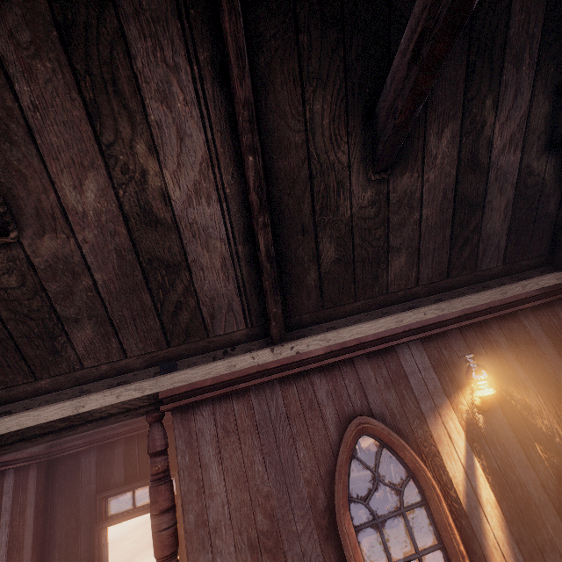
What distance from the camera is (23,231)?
2.72 m

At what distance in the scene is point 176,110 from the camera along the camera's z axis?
8.79 feet

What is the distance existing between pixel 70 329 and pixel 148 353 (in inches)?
34.0

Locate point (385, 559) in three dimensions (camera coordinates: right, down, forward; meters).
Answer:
(2.79, 7.49, 7.55)

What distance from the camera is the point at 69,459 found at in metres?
6.29

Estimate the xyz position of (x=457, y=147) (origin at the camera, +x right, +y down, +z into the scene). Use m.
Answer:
(2.18, -1.65, 3.49)

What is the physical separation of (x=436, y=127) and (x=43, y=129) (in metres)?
4.08

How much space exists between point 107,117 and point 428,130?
3.42 metres

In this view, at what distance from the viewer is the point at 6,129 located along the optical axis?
8.00ft

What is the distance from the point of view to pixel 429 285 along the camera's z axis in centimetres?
413

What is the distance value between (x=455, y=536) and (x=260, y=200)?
13.1ft

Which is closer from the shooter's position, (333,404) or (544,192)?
(333,404)

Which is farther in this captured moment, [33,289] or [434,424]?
[434,424]

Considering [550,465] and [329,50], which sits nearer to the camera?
[329,50]

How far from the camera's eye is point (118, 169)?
107 inches

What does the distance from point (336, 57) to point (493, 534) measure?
17.1 feet

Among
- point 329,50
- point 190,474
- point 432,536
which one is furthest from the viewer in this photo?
point 432,536

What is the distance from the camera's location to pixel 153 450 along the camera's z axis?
10.3ft

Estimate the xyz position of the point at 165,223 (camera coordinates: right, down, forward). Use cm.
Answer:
(-123, -61, 300)

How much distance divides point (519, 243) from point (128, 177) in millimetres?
5347

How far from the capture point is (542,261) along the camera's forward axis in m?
4.50

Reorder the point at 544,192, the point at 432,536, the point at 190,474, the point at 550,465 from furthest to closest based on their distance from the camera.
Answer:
the point at 432,536, the point at 544,192, the point at 550,465, the point at 190,474

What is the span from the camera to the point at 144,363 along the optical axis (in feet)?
11.4
